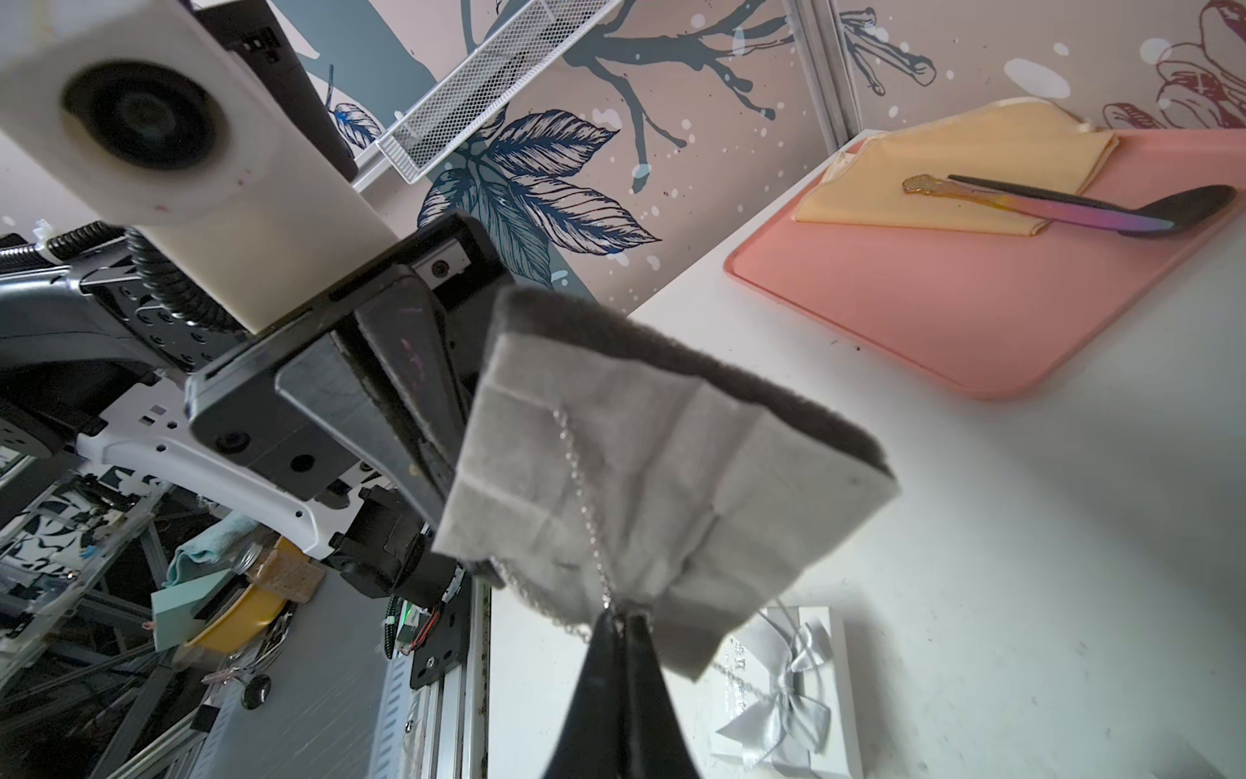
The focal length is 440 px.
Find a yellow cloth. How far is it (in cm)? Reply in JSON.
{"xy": [1019, 141], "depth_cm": 41.8}
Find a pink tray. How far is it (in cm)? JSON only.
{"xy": [975, 306], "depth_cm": 36.0}
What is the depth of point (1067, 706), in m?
0.209
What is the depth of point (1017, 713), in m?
0.216
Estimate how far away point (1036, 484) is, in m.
0.267
